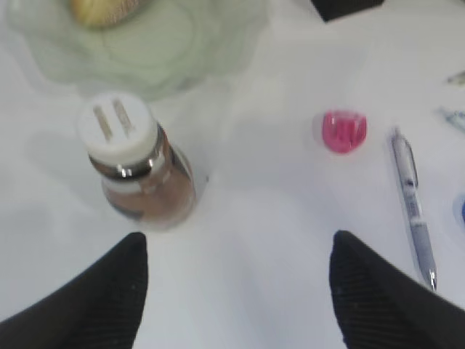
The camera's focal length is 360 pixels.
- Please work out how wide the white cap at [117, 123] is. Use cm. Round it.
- 3 centimeters
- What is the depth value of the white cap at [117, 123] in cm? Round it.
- 15 centimeters
